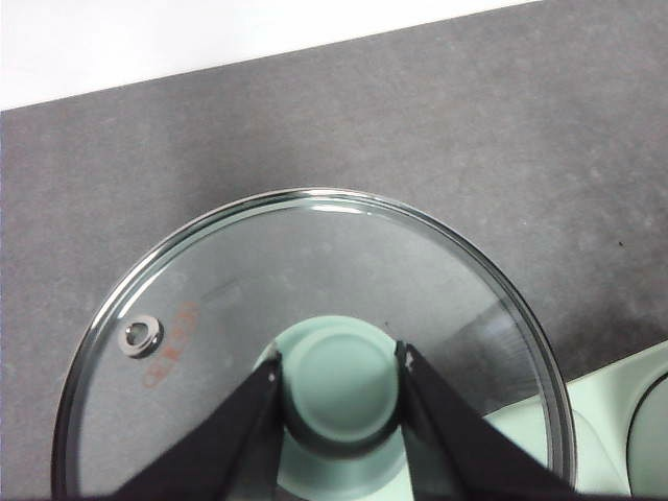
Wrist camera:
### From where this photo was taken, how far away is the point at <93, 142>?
16 inches or so.

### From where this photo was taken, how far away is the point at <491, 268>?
7 inches or so.

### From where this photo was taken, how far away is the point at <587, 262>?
16 inches or so.

